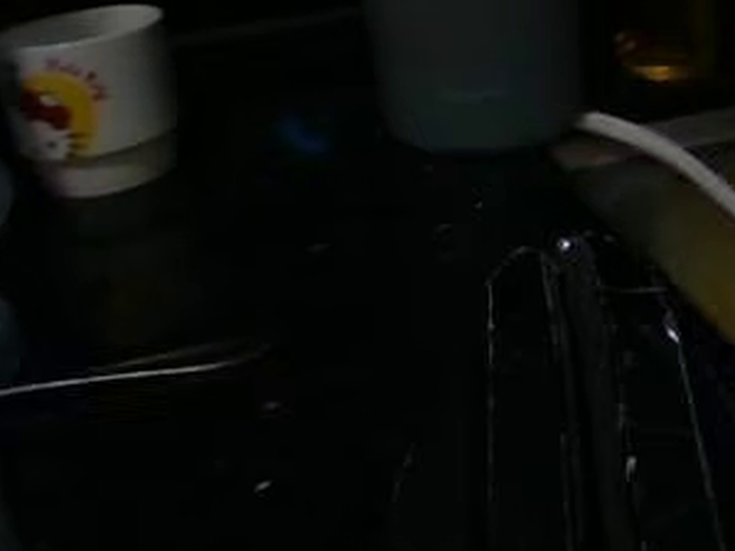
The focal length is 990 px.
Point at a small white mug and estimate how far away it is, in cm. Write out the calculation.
Position in the image: (84, 75)
Edges: (11, 117), (171, 89)
Span in pixels = √((171 - 11)² + (117 - 89)²) = 162 px
Actual span ≈ 7.4 cm
Distance from the camera = focal length · actual span / span in pixels = 990 · 7.4 / 162 = 45.2 cm
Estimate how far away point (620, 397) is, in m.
0.075
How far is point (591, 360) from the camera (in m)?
0.079
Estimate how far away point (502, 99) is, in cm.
49.1
